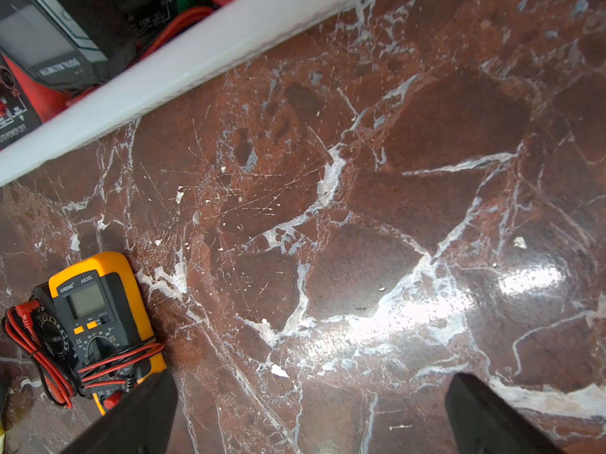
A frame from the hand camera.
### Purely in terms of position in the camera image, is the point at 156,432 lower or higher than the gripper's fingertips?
The point at 156,432 is lower in the camera image.

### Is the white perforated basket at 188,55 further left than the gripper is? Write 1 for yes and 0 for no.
1

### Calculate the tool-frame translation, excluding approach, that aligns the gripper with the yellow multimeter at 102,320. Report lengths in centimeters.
Move 18.6 cm left and 10.9 cm down.

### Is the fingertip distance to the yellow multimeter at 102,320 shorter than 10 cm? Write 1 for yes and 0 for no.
0

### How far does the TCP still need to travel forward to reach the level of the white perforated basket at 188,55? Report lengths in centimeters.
4.4 cm.

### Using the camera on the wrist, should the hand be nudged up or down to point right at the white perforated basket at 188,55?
Up, in the image.

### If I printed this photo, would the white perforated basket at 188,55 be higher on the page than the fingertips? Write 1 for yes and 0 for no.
1.

